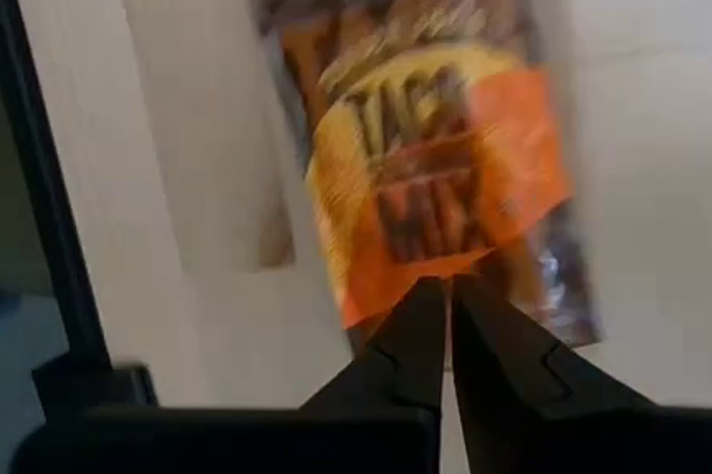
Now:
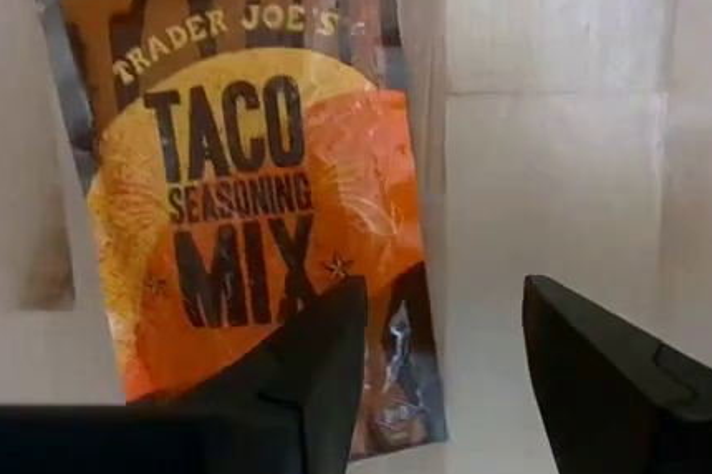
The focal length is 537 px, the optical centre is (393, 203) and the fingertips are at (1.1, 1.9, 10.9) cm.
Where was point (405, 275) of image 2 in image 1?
[555, 209]
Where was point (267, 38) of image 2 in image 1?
[433, 38]
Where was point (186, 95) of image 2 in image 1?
[375, 90]
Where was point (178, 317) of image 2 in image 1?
[382, 258]
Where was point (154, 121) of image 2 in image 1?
[353, 114]
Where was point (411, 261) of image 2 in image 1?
[558, 199]
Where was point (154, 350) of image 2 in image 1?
[365, 286]
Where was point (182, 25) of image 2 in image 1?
[369, 39]
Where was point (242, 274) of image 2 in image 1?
[430, 219]
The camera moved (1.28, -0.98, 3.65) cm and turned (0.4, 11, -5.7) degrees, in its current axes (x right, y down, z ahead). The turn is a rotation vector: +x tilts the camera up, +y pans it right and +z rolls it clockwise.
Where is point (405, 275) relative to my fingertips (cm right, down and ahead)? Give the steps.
Match in image 1: (555, 209)
Lens distortion: small
With the camera's turn undone = (555, 209) rotated by (-0.4, -11, 5.7) degrees = (446, 223)
Disparity in y = 223 - 275 = -52 px
Pixels from centre = 223 - 203 = 20 px
Depth = (focal length * move down - pixels from centre * move ahead) / disparity = (537 * (-0.98) - 20 * 3.65) / (-52) = (-526.26 - 73) / (-52) = -599.26 / (-52) = 11.5 cm
Right of the camera = (x - centre x) * depth / focal length = (405 - 393) * 11.5 / 537 = 0.3 cm
Down from the camera = (y - centre y) * depth / focal length = (275 - 203) * 11.5 / 537 = 1.5 cm
Offset = (right, down, depth) - fingertips = (0.3, 1.5, 11.5) - (1.1, 1.9, 10.9) = (-0.8, -0.4, 0.6) cm
Between the fingers? maybe
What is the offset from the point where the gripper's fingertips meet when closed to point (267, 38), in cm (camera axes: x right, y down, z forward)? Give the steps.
Match in image 1: (433, 38)
Lens distortion: small
With the camera's turn undone = (433, 38) rotated by (-0.4, -11, 5.7) degrees = (346, 42)
Disparity in x = 346 - 267 = 79 px
Pixels from centre = 346 - 393 = -47 px
Depth = (focal length * move right - pixels from centre * move ahead) / disparity = (537 * 1.28 - (-47) * 3.65) / 79 = (687.36 - (-171.55)) / 79 = 858.91 / 79 = 10.9 cm
Right of the camera = (x - centre x) * depth / focal length = (267 - 393) * 10.9 / 537 = -2.6 cm
Down from the camera = (y - centre y) * depth / focal length = (38 - 203) * 10.9 / 537 = -3.3 cm
Offset = (right, down, depth) - fingertips = (-2.6, -3.3, 10.9) - (1.1, 1.9, 10.9) = (-3.7, -5.2, 0.0) cm
Between the fingers? no
